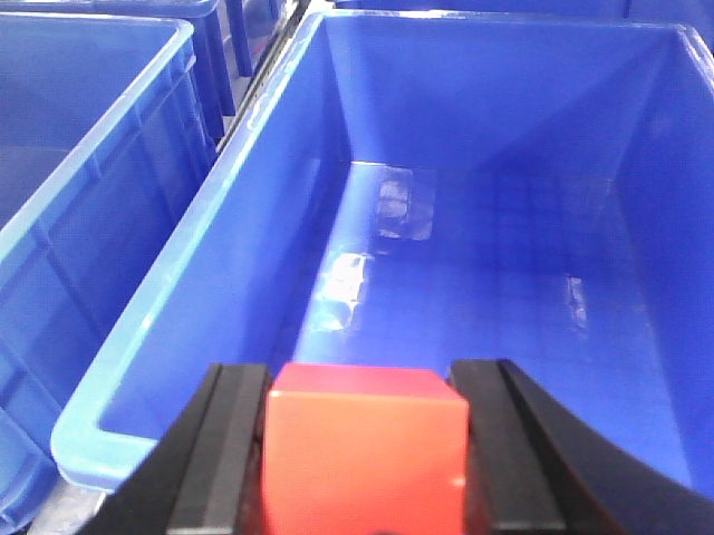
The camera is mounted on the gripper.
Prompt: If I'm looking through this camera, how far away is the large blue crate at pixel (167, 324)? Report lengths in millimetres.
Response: The depth is 284 mm.

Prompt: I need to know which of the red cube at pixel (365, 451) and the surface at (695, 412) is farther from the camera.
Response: The surface at (695, 412), it's more distant.

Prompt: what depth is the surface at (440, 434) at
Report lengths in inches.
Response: Looks like 3.5 in.

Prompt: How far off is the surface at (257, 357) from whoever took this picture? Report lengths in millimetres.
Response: Looks like 418 mm.

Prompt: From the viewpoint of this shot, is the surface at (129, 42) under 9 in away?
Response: no

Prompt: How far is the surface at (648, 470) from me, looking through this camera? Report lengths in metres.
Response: Maybe 0.072 m.

